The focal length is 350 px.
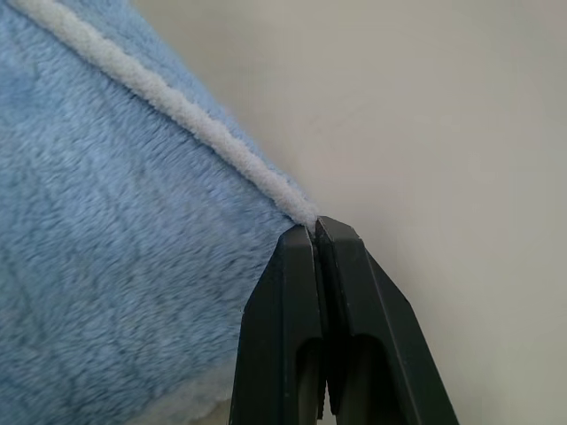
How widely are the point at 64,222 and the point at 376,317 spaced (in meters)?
0.073

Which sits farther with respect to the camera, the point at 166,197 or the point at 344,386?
the point at 166,197

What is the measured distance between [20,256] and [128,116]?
4.1 centimetres

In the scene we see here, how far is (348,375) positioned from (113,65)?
0.294ft

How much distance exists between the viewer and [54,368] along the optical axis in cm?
7.4

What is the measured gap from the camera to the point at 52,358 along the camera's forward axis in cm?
7.5

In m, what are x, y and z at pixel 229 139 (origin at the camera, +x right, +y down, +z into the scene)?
(-0.013, -0.019, 0.093)

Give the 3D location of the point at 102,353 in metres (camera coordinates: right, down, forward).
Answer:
(-0.039, 0.031, 0.077)

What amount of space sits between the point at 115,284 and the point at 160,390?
0.027 m

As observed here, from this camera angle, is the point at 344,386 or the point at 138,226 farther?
the point at 138,226

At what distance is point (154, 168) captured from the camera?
8.9 cm

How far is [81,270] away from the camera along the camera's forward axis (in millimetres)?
81

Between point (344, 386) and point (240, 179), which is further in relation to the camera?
point (240, 179)

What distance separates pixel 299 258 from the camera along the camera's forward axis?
0.073 metres

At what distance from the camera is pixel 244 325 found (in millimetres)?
63

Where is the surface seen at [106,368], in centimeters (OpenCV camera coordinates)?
(-3.8, 3.4, 7.6)

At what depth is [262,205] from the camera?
0.309 ft

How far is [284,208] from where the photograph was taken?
0.308 ft

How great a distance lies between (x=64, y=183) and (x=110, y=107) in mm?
22

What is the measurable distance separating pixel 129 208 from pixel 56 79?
0.038 metres

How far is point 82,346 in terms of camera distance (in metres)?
0.076
